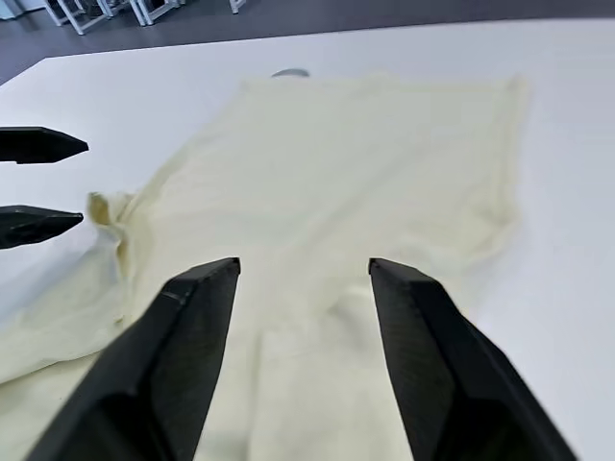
### depth check: the spot at pixel (17, 434) vs the shirt seen at (366, 182), which is farther
shirt seen at (366, 182)

### Which is more close to camera, the spot at pixel (390, 351) or the spot at pixel (482, 178)?
spot at pixel (390, 351)

### Tell me how far into the scene the spot at pixel (443, 247) sits, measured from the camera. Use cm. Roughly is fine.
20

### How far does the spot at pixel (414, 235) lie from the point of view of this shot (cm)? Roughly is fine.
21

### Where along the depth axis is the spot at pixel (473, 148), counting from the camera (cm)? Roughly is fine.
26

